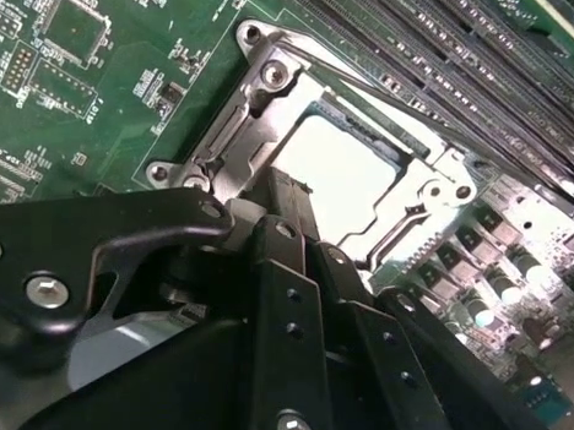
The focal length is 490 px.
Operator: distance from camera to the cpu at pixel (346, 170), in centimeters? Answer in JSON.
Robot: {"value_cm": 16.8}
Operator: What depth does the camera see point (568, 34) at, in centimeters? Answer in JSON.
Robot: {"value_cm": 13.0}
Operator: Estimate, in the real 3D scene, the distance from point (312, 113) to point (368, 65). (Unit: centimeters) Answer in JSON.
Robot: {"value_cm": 2.3}
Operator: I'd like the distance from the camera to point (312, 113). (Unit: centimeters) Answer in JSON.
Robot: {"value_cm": 15.9}
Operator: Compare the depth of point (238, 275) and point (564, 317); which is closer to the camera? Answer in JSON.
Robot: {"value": "point (238, 275)"}
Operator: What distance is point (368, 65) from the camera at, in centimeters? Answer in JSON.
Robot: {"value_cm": 15.8}
